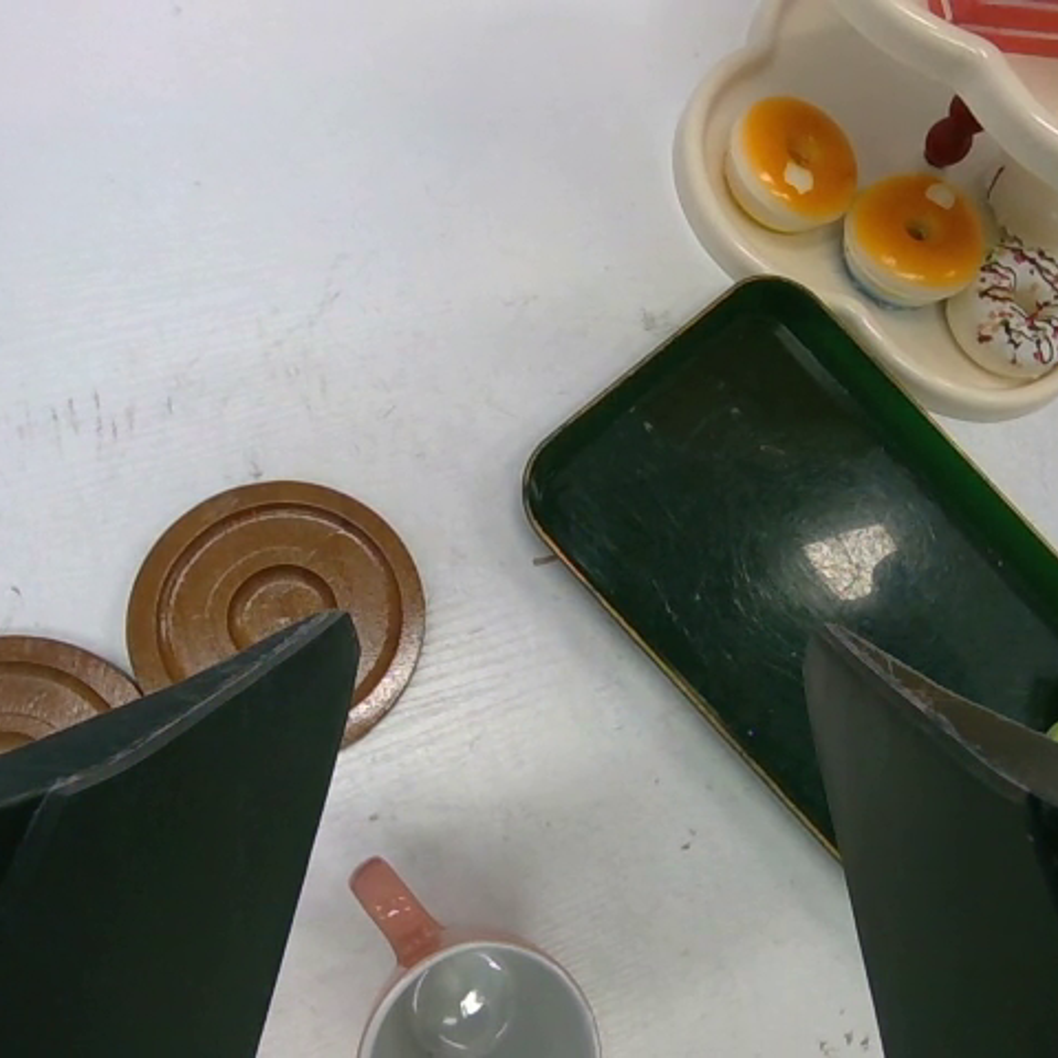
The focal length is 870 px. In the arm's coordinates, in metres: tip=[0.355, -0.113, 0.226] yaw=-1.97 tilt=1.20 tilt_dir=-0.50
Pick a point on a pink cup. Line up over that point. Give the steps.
Pink cup: at (554, 1023)
Where the gripper would land: (472, 734)
Error right in the picture ≈ 0.023 m
Error up in the picture ≈ -0.090 m
Picture right, in the arm's axes = (cos(yaw), sin(yaw)) = (cos(-1.97), sin(-1.97)) = (-0.389, -0.921)
Picture up, in the arm's axes = (-sin(yaw), cos(yaw)) = (0.921, -0.389)
Move = error right * picture right + error up * picture up = 0.023 * (-0.389, -0.921) + (-0.090) * (0.921, -0.389) = (-0.092, 0.014) m
New position = tip + move = (0.355, -0.113) + (-0.092, 0.014) = (0.263, -0.099) m
Distance to move = sqrt((-0.092)^2 + 0.014^2) = 0.093 m
Already lined up (within 0.02 m)? 0.093 >= 0.02, so no
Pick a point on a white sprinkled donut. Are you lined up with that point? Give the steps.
White sprinkled donut: at (1019, 320)
Where the gripper would land: (472, 734)
Error right in the picture ≈ 0.250 m
Error up in the picture ≈ 0.201 m
Picture right, in the arm's axes = (cos(yaw), sin(yaw)) = (cos(-1.97), sin(-1.97)) = (-0.389, -0.921)
Picture up, in the arm's axes = (-sin(yaw), cos(yaw)) = (0.921, -0.389)
Move = error right * picture right + error up * picture up = 0.250 * (-0.389, -0.921) + 0.201 * (0.921, -0.389) = (0.088, -0.308) m
New position = tip + move = (0.355, -0.113) + (0.088, -0.308) = (0.443, -0.421) m
Distance to move = sqrt(0.088^2 + (-0.308)^2) = 0.320 m
Lined up (within 0.02 m)? 0.320 >= 0.02, so no
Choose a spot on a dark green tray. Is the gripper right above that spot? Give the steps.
Dark green tray: at (754, 490)
Where the gripper would land: (472, 734)
Error right in the picture ≈ 0.123 m
Error up in the picture ≈ 0.114 m
Picture right, in the arm's axes = (cos(yaw), sin(yaw)) = (cos(-1.97), sin(-1.97)) = (-0.389, -0.921)
Picture up, in the arm's axes = (-sin(yaw), cos(yaw)) = (0.921, -0.389)
Move = error right * picture right + error up * picture up = 0.123 * (-0.389, -0.921) + 0.114 * (0.921, -0.389) = (0.057, -0.158) m
New position = tip + move = (0.355, -0.113) + (0.057, -0.158) = (0.412, -0.271) m
Distance to move = sqrt(0.057^2 + (-0.158)^2) = 0.168 m
Lined up (within 0.02 m)? 0.168 >= 0.02, so no
